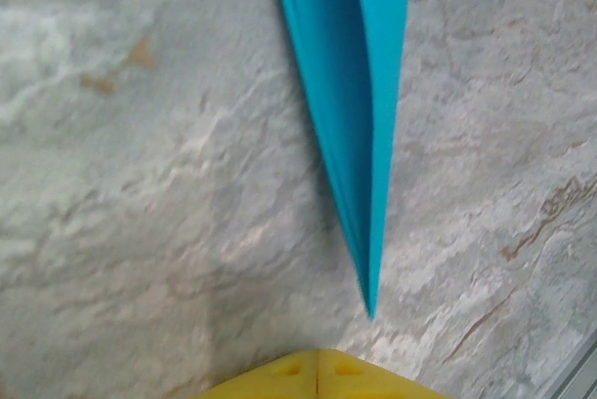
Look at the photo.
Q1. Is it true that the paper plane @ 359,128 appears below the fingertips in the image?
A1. No.

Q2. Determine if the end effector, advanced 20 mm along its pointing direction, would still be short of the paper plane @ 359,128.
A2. no

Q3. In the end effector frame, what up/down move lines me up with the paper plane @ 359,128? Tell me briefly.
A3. About 54 mm up.

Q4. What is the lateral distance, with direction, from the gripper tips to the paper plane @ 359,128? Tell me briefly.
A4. My estimate is 9 mm to the right.

